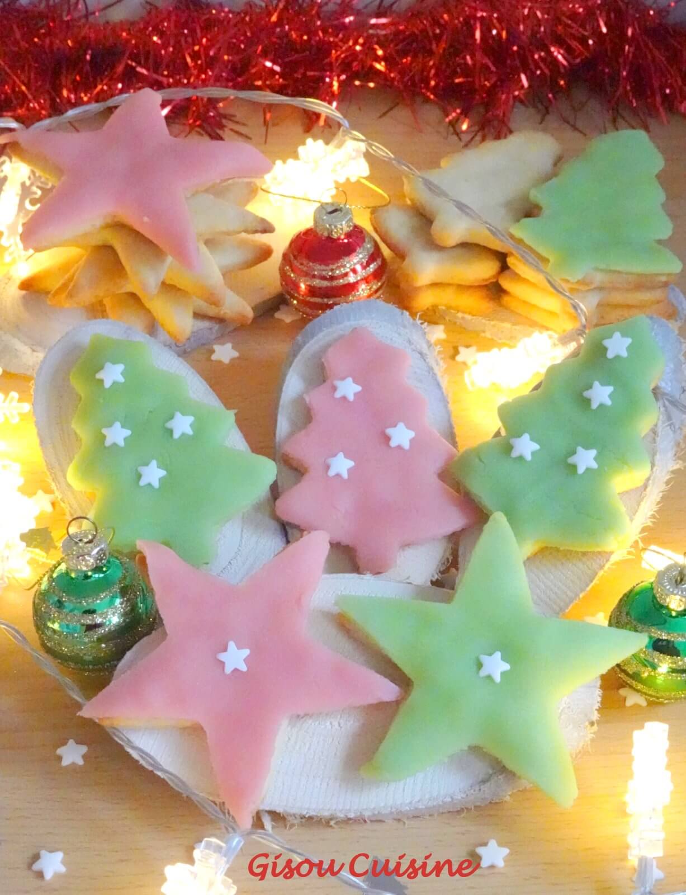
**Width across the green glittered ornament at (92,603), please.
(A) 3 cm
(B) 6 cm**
(A)

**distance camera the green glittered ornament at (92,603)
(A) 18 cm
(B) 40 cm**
(B)

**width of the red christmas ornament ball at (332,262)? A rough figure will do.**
3 cm

